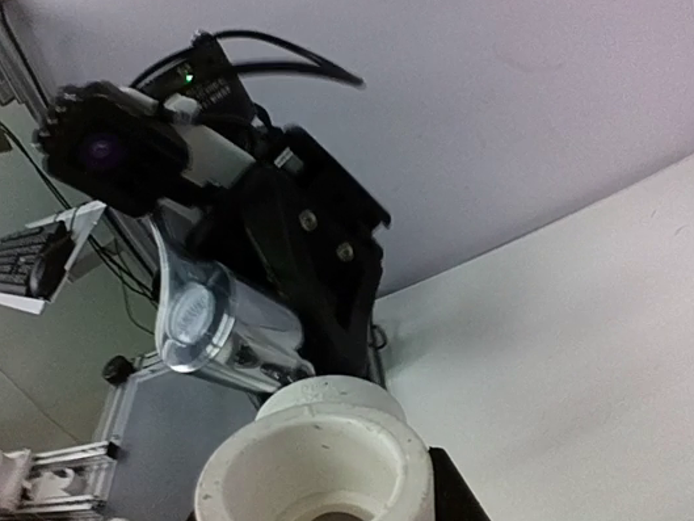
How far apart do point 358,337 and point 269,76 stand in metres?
0.518

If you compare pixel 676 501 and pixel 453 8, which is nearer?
pixel 676 501

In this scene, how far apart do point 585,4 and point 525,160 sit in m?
0.278

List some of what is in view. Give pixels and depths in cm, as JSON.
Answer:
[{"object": "fitting", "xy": [316, 477], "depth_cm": 7.6}, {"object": "tap", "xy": [211, 319], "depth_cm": 10.9}]

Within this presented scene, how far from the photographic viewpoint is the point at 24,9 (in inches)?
18.65

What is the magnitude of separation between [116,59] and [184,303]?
592 millimetres

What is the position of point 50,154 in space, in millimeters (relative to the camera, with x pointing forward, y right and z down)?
(122, -96, -34)

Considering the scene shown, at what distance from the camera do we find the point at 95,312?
125.2 cm

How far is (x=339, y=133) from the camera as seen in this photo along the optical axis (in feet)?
2.096

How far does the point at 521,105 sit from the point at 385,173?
242mm

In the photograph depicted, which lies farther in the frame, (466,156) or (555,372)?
(466,156)

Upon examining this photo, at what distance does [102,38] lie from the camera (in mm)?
522

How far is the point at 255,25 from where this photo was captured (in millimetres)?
544

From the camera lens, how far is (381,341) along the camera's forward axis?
26.92 inches

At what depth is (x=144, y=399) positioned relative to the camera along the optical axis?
31.63 inches

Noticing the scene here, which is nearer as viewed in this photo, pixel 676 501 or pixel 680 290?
pixel 676 501

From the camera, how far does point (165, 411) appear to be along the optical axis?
2.466ft

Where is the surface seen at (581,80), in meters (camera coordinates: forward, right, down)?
(0.619, 0.379, -0.284)
